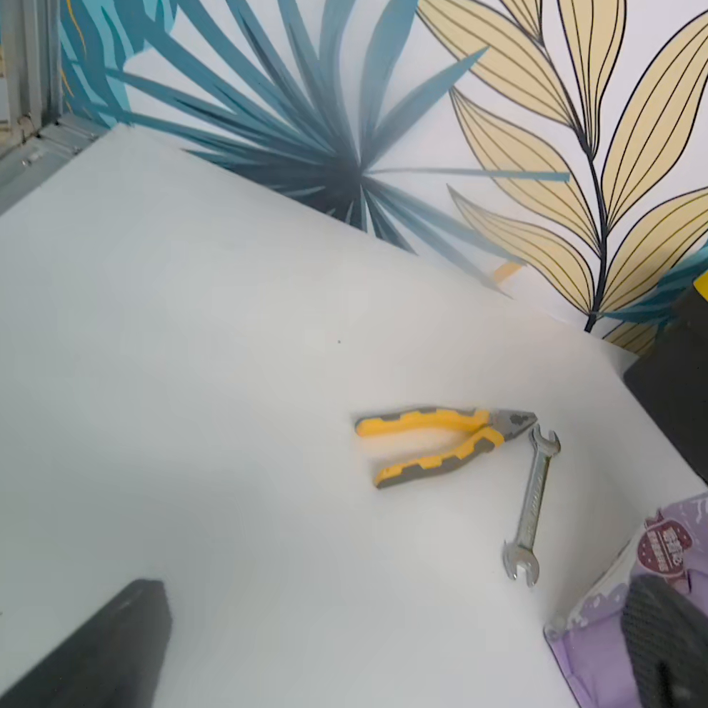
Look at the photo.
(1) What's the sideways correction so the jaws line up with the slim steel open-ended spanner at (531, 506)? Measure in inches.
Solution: right by 4.3
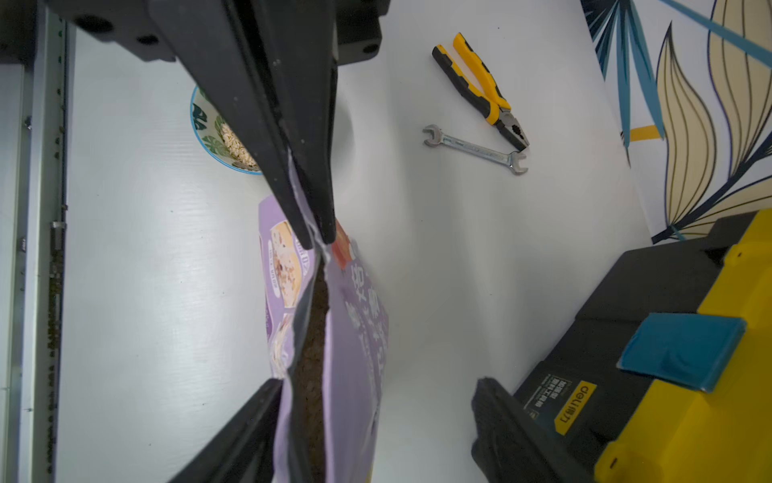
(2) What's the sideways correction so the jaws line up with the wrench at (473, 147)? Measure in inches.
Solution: right by 4.8
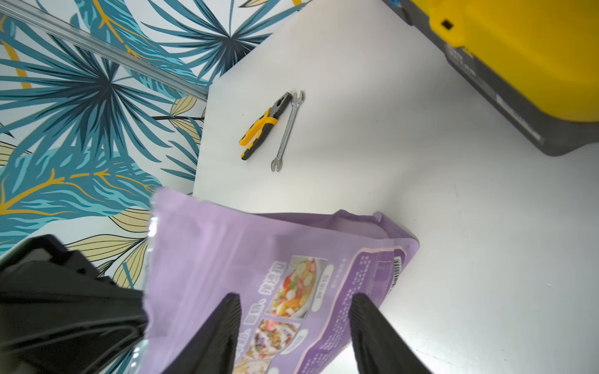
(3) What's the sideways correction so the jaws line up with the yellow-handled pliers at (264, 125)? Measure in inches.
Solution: left by 2.6
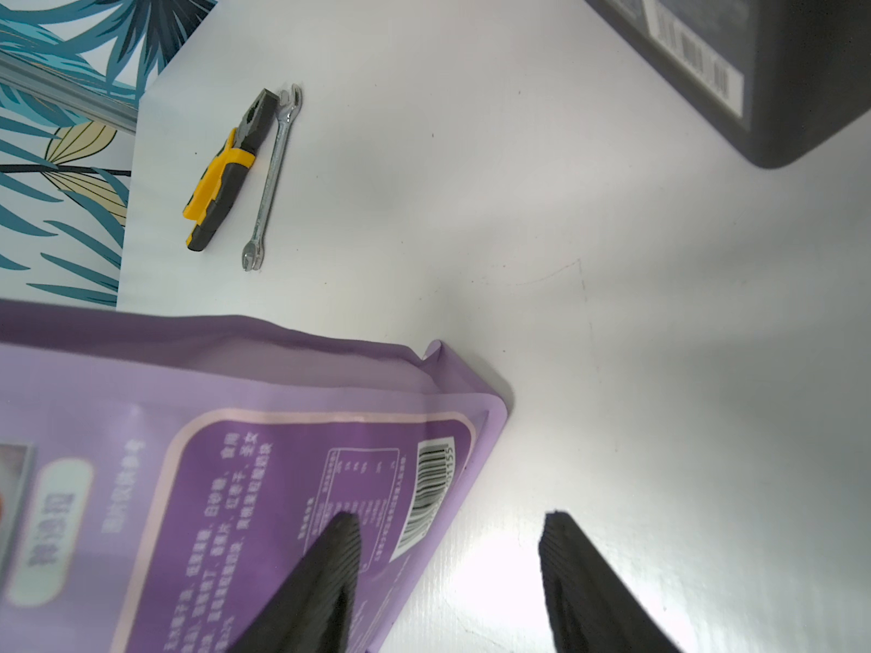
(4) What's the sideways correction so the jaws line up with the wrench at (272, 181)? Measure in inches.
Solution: left by 6.0
